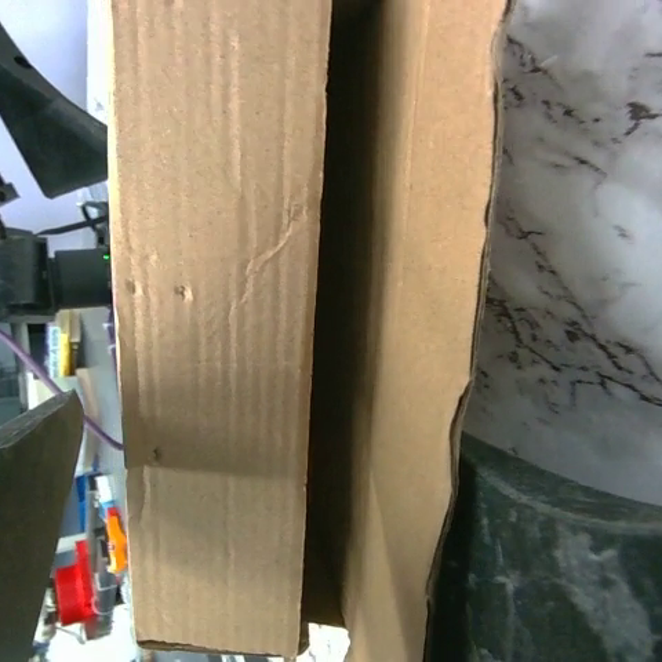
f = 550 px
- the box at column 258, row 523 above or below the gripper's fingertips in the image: below
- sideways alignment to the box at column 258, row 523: 0.8 cm to the right
